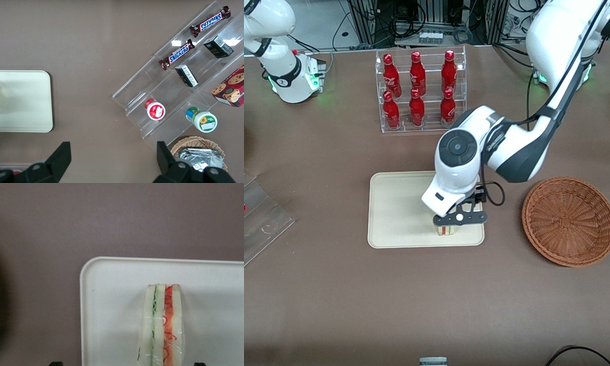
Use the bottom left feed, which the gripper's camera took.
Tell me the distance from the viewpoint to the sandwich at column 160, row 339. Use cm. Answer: Approx. 25.9 cm
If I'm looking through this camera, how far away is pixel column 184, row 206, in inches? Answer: Approx. 12.4 in
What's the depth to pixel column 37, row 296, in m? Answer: Approx. 0.357 m
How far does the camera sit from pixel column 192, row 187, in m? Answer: Approx. 0.311 m
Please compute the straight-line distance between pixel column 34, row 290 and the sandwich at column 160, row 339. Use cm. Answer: Approx. 21.4 cm
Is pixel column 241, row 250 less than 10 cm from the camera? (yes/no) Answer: No
